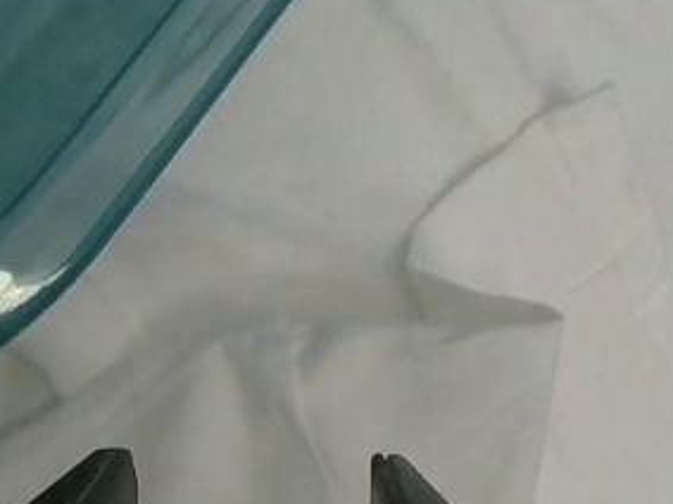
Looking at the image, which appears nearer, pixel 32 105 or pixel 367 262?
pixel 32 105

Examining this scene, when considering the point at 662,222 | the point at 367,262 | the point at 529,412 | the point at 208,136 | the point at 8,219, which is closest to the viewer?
the point at 8,219

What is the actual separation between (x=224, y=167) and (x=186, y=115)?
1.6cm

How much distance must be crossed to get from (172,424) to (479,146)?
121 mm

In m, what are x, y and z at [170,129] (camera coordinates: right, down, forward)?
(-0.041, -0.030, 0.231)

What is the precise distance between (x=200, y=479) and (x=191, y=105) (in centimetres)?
9.4

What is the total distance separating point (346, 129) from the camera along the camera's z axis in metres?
0.256

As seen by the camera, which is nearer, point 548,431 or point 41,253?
point 41,253

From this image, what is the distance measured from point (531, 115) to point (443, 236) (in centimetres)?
5.0

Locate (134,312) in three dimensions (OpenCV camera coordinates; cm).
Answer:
(-5.0, 1.5, 22.5)

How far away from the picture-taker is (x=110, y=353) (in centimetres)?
22.2

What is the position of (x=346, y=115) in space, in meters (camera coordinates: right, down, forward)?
(0.002, -0.037, 0.256)

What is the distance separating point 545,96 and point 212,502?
0.518 ft

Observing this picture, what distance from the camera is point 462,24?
27.5cm

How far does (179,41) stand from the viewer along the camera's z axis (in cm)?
23.2

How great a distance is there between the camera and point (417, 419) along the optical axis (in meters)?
0.265

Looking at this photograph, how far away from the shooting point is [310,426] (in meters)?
0.248

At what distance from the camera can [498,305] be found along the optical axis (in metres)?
0.280

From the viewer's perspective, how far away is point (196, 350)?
23.3 cm

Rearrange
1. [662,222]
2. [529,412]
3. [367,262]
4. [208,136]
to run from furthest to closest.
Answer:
[662,222] → [529,412] → [367,262] → [208,136]

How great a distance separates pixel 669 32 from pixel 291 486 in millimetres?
197

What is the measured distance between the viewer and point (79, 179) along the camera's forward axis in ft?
0.720
